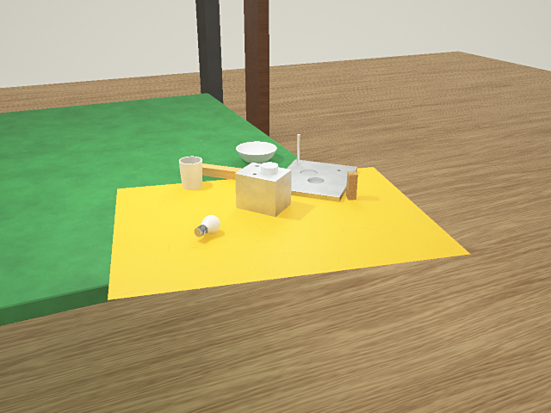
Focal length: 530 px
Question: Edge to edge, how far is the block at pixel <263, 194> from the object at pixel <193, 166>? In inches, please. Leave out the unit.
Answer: 4.4

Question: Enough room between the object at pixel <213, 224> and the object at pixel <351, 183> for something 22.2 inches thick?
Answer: no

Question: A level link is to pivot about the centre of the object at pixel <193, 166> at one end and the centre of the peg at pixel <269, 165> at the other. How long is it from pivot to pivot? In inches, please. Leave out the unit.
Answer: 7.3

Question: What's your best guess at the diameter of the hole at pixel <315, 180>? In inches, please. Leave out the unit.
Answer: 1.4

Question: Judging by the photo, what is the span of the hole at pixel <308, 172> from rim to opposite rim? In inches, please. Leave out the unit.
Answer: 1.4

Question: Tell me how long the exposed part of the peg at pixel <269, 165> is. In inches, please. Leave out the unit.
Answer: 0.4

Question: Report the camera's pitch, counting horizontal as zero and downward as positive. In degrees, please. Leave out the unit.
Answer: 25

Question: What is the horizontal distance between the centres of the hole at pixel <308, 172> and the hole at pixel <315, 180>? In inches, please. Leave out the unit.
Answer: 1.8

